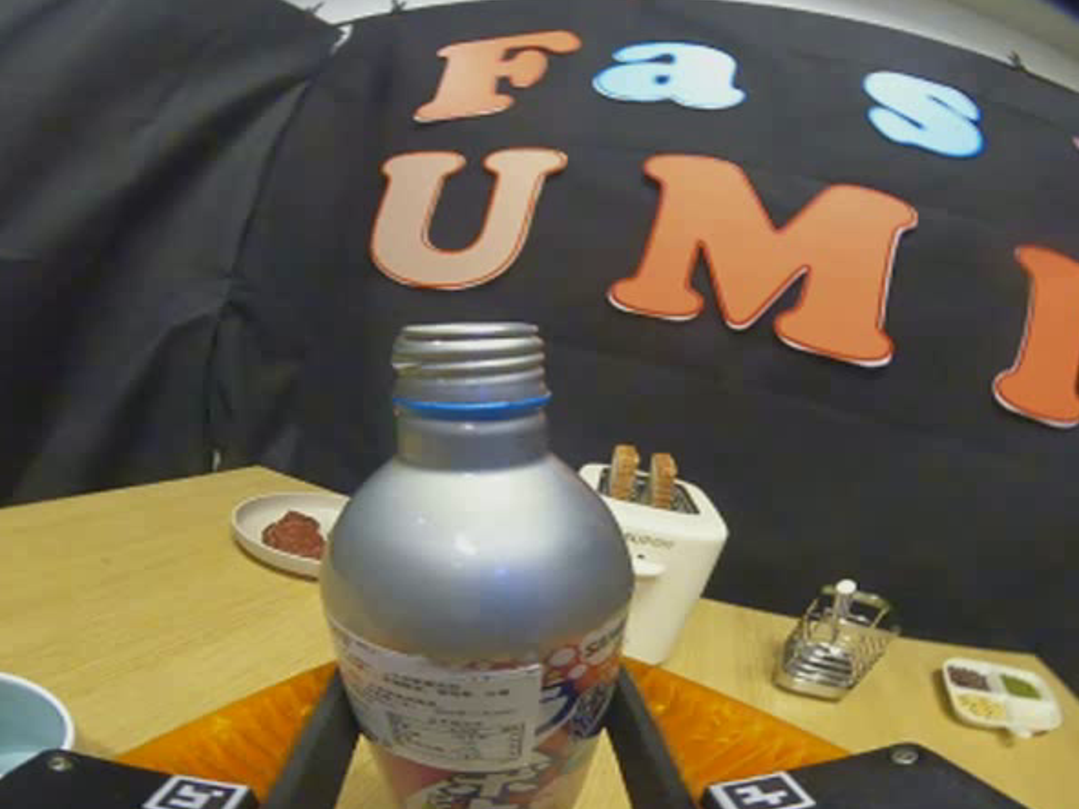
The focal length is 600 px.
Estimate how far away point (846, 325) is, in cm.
64.9
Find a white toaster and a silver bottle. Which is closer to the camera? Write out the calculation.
White toaster: pixel (674, 535), depth ~ 45.0 cm
Silver bottle: pixel (479, 577), depth ~ 10.0 cm
Compare the depths: 10.0 < 45.0
Closer to the camera: silver bottle
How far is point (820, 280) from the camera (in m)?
0.65
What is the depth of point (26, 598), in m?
0.37
